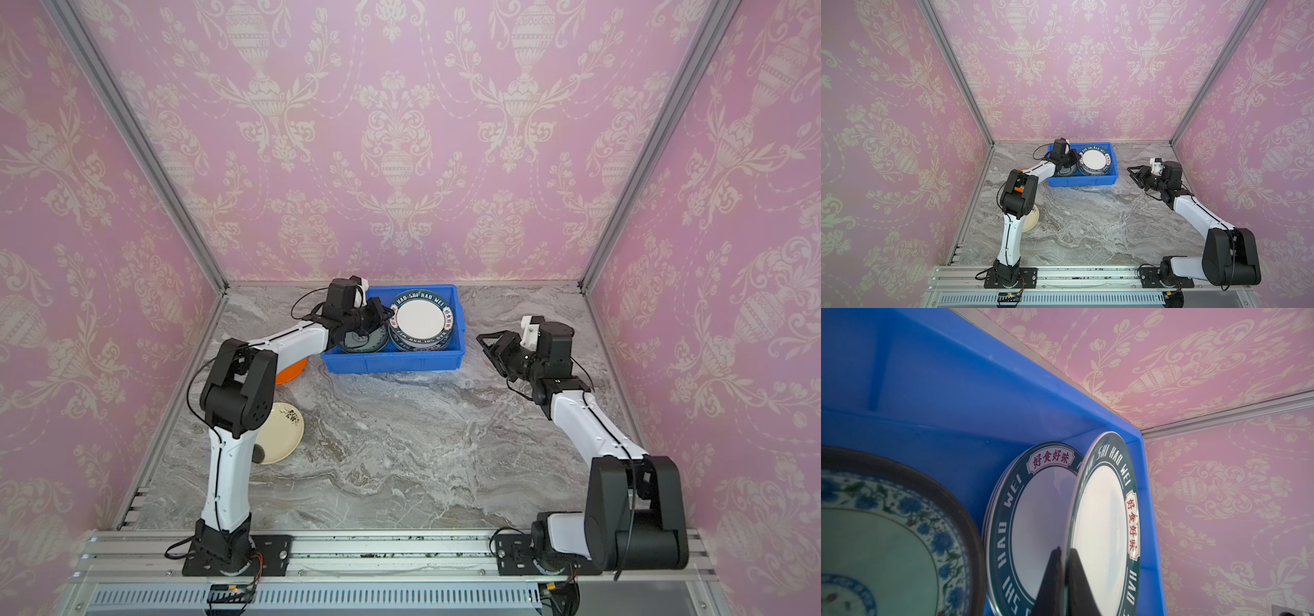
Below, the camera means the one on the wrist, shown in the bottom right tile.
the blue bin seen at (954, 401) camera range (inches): 4.0
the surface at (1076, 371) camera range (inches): 12.4
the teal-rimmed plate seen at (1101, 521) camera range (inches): 6.4
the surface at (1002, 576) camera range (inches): 5.1
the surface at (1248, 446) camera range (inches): 19.8
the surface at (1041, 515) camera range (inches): 7.3
